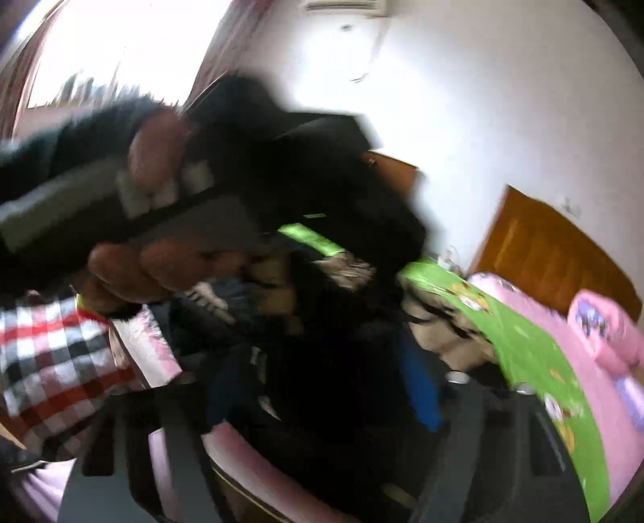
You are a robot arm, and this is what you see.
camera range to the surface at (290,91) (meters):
1.76
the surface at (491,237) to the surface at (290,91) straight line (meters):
1.94
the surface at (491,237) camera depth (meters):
1.28
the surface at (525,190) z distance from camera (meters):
1.16
